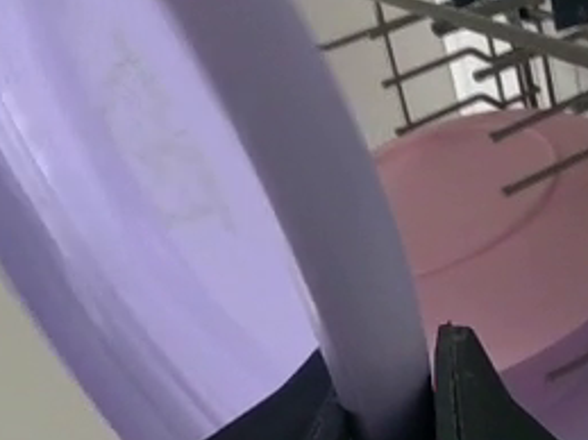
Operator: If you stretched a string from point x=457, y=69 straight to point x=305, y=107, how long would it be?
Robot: 0.57 meters
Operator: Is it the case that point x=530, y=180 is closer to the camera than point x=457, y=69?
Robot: Yes
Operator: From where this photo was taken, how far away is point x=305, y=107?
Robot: 0.10 meters
